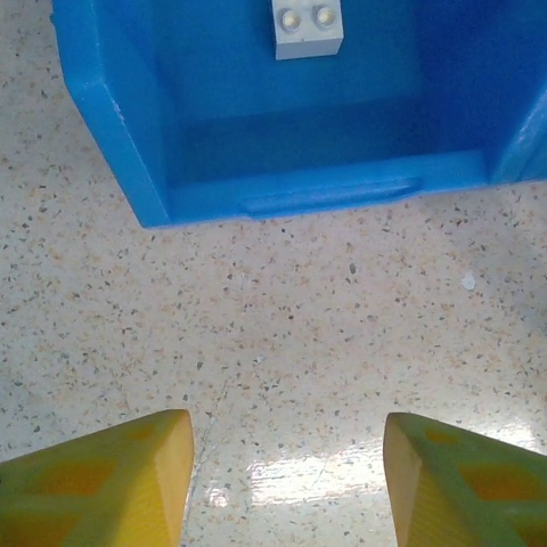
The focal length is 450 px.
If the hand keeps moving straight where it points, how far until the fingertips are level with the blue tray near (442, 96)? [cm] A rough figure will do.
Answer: Around 16 cm
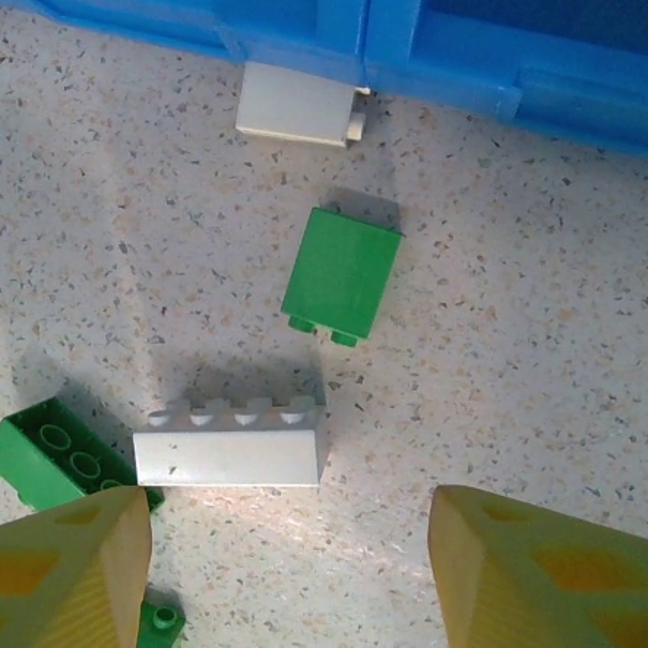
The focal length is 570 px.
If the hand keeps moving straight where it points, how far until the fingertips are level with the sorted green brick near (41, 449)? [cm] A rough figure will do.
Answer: Around 9 cm
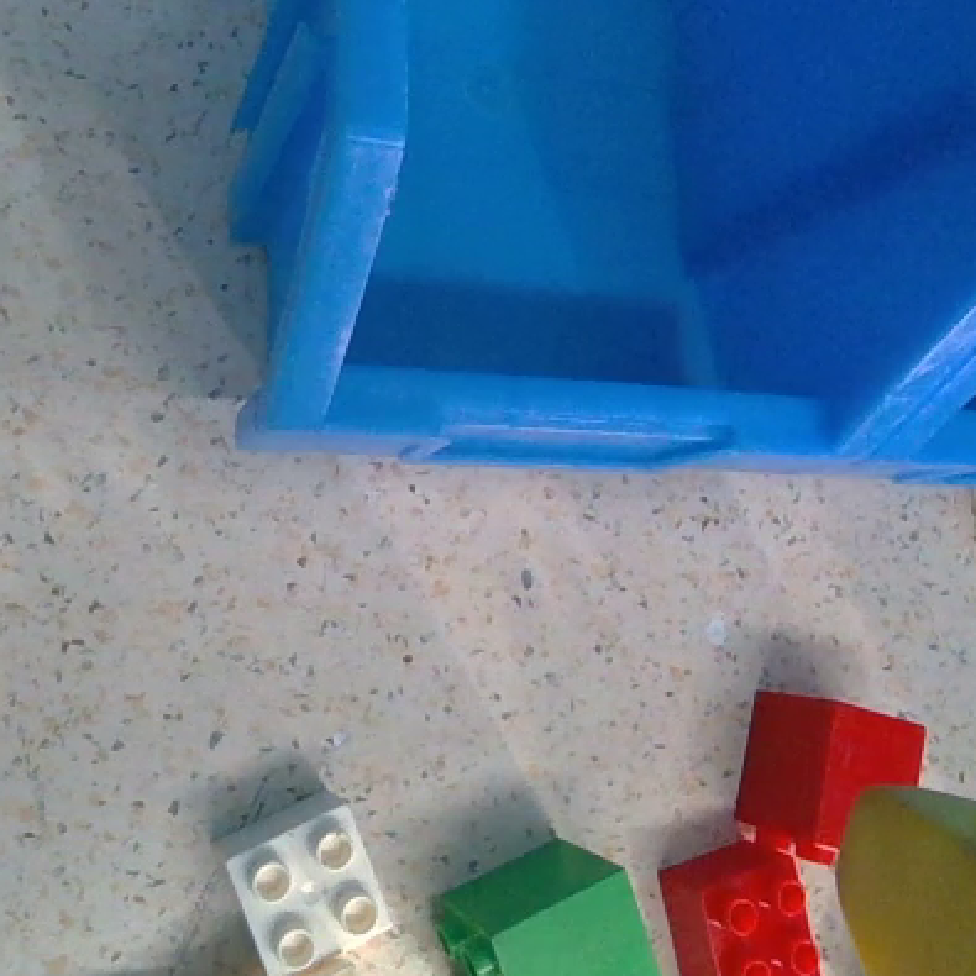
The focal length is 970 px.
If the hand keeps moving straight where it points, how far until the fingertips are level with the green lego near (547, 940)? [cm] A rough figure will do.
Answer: Around 8 cm
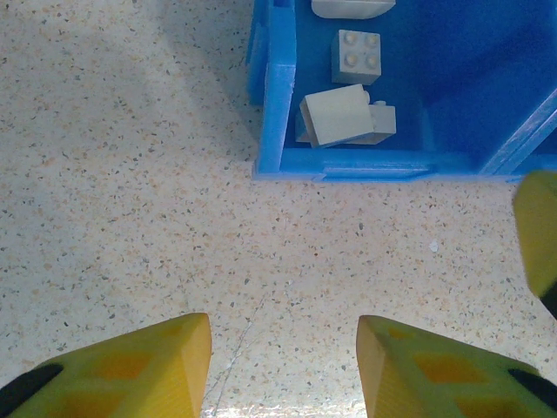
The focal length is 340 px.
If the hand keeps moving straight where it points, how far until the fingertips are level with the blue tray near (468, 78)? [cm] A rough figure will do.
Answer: Around 17 cm
